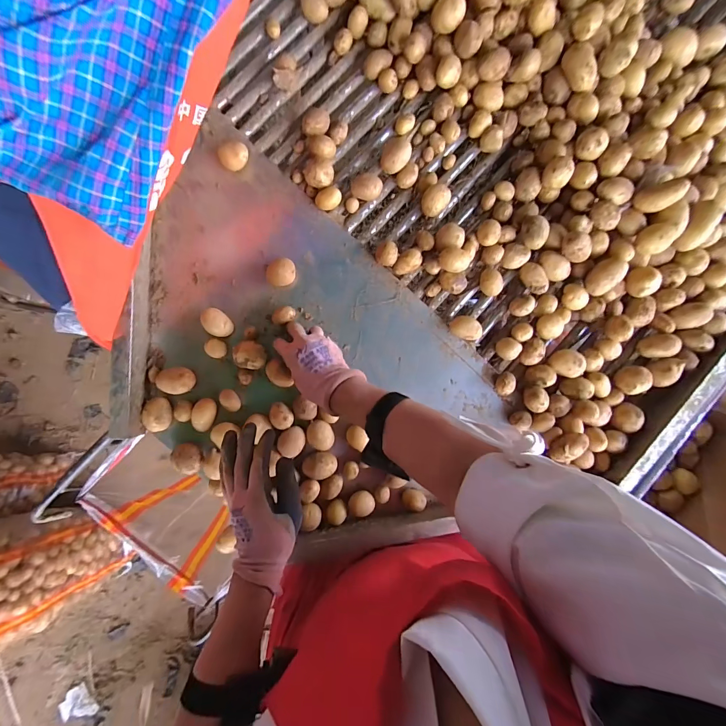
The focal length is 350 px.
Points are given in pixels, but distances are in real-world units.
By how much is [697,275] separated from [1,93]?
2.870 feet

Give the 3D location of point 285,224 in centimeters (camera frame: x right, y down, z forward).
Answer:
(-12.2, -21.8, 54.8)

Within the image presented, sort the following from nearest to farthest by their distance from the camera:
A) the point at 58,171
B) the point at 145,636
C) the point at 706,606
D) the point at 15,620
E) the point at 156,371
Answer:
the point at 706,606, the point at 58,171, the point at 156,371, the point at 15,620, the point at 145,636

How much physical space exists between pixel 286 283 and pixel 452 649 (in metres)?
0.47

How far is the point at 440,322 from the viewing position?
568mm

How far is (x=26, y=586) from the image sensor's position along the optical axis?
80.6cm

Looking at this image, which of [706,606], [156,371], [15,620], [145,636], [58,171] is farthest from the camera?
[145,636]

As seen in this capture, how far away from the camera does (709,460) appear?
73.3 cm

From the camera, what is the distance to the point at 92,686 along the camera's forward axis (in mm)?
1156

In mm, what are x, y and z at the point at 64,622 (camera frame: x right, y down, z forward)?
(-1004, 871, 1170)

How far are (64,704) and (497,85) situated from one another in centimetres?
206.0

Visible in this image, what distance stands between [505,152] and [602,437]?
0.50 meters

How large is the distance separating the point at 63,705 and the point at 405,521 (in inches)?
59.66

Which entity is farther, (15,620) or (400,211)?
(15,620)

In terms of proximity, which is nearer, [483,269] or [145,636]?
[483,269]

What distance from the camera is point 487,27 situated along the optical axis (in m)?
0.54

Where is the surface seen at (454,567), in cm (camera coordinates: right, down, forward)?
(6.6, 14.7, 25.1)

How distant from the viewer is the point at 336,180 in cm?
56.2

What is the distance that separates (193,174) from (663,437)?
2.766ft

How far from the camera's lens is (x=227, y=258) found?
54.4cm

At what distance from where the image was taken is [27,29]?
23.4cm

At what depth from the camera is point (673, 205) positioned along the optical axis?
0.54 m
